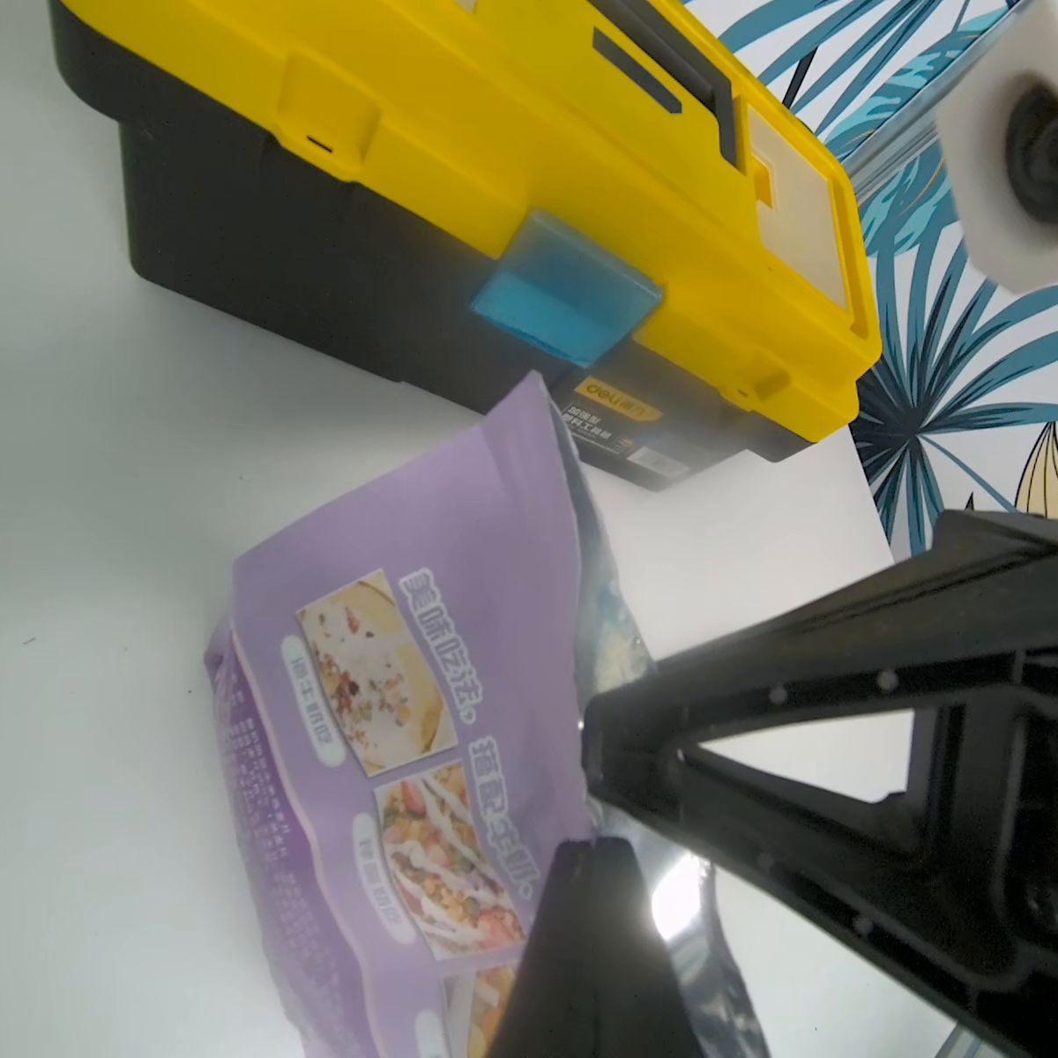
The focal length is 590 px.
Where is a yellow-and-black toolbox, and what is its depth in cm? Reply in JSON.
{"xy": [477, 184], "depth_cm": 20.9}
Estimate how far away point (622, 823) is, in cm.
10.4
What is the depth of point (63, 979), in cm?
20.0
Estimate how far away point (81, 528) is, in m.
0.239
